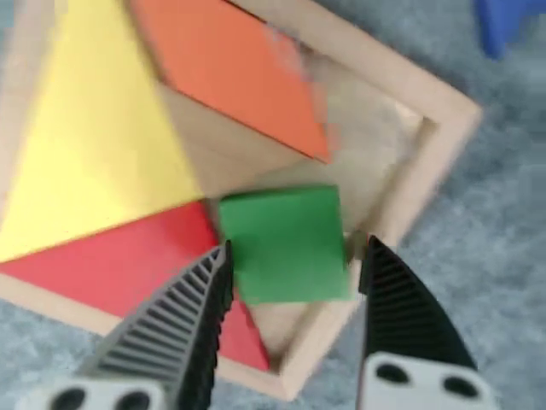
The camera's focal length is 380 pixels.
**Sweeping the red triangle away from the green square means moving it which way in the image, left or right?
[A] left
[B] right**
[A] left

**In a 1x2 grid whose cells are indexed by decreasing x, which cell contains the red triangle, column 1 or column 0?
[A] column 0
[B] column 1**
[B] column 1

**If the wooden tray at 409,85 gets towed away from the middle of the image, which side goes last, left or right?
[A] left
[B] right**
[A] left

